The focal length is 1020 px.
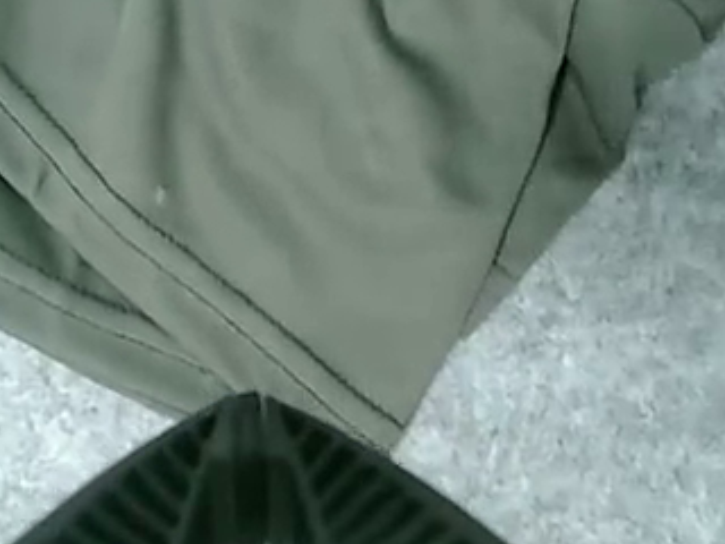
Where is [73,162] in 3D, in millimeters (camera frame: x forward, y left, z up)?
(237, 68, 26)

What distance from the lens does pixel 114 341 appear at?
240 mm

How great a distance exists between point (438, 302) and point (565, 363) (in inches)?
1.29

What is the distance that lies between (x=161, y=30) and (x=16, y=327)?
3.05 inches

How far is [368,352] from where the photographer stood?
0.232m

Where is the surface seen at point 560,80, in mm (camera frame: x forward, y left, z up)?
(221, -43, 41)

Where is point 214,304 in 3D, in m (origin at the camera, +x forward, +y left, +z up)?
(0.236, 0.035, -0.008)

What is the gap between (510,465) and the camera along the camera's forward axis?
23.8 centimetres

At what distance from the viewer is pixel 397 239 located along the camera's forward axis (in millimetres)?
228

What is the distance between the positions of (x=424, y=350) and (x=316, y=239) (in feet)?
0.115

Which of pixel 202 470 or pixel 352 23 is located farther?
pixel 352 23

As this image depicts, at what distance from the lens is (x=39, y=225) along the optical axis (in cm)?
24.0

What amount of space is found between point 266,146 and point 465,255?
0.169 feet

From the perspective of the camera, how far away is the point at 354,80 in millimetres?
226

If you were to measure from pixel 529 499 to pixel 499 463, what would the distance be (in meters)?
0.010

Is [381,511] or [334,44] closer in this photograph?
[381,511]

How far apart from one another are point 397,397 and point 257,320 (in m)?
0.037

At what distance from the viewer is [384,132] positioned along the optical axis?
0.226m

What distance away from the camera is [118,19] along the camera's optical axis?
23.3 cm

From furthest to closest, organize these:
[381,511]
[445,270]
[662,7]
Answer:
[445,270]
[662,7]
[381,511]

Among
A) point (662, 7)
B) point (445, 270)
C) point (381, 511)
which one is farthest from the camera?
point (445, 270)

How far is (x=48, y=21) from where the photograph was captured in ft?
0.768

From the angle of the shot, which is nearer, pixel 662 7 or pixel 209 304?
pixel 662 7
